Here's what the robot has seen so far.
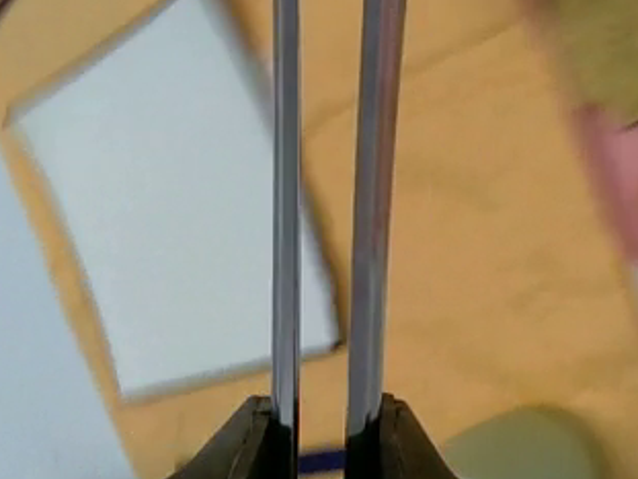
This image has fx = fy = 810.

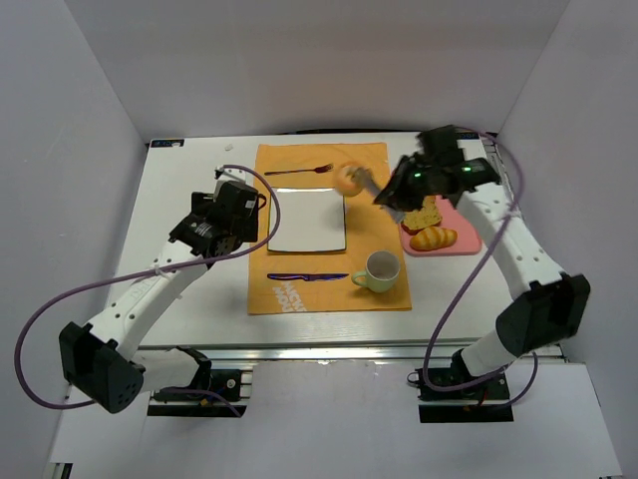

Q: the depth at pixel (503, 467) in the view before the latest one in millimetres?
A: 313
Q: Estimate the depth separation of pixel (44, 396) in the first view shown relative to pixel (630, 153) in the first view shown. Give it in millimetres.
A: 336
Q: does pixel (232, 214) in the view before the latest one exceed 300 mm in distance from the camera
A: Yes
